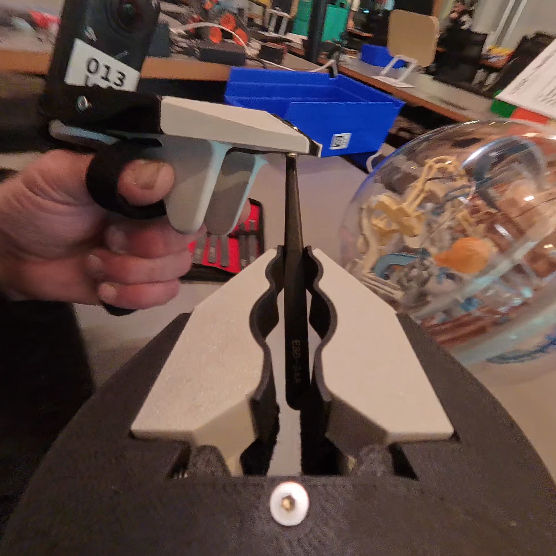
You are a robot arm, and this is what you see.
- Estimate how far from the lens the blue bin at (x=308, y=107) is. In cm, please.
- 53.4 cm.
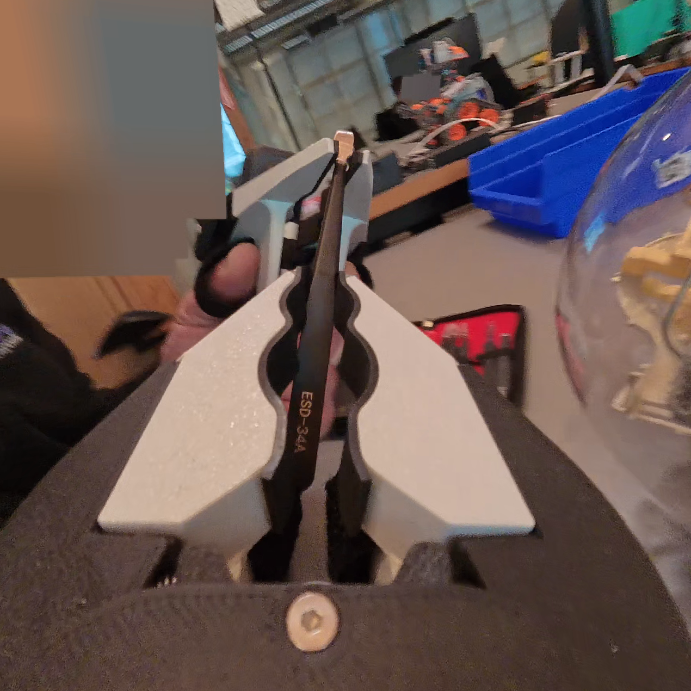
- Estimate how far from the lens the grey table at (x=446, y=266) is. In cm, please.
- 60.0 cm.
